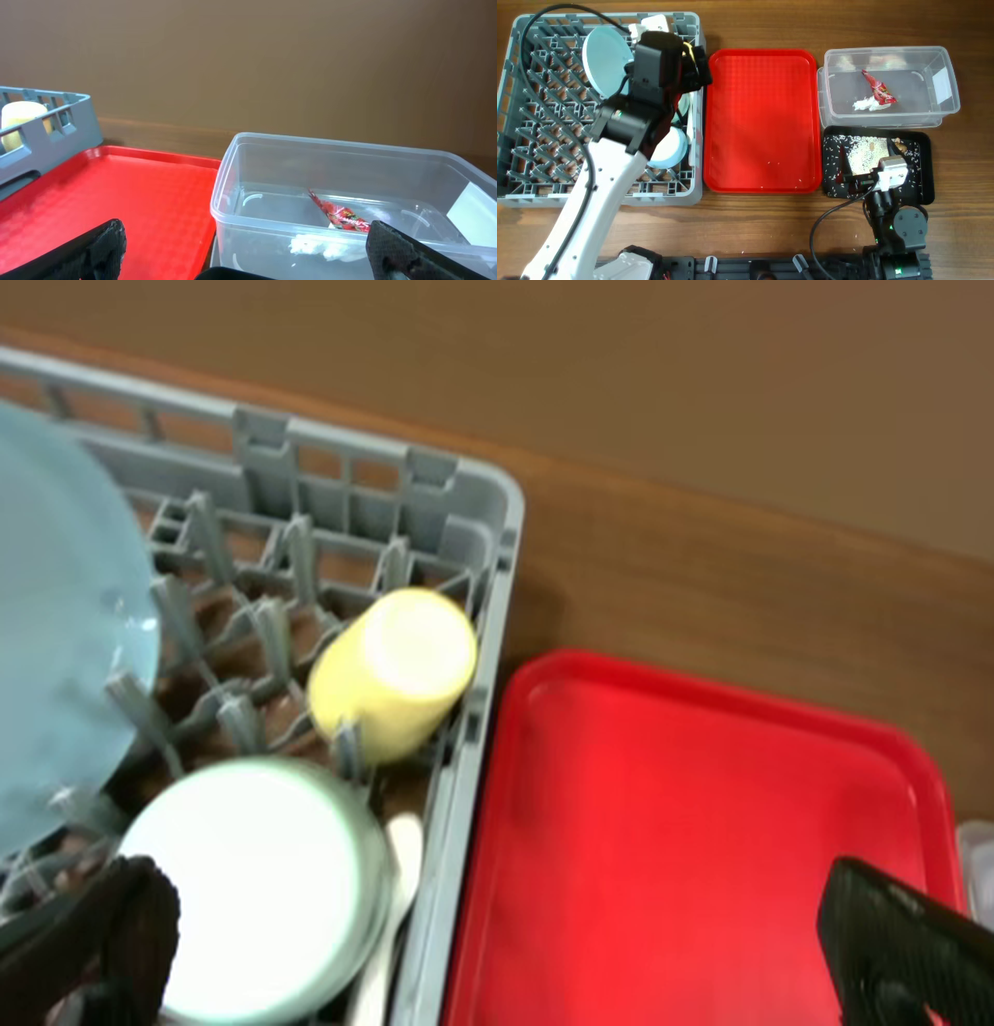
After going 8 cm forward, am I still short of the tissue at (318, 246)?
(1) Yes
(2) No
(1) Yes
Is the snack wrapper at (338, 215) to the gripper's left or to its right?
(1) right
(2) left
(1) right
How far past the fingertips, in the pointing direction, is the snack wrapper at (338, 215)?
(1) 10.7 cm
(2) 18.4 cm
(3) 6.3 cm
(2) 18.4 cm
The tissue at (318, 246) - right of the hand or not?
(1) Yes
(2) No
(1) Yes
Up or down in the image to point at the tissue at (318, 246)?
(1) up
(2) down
(2) down
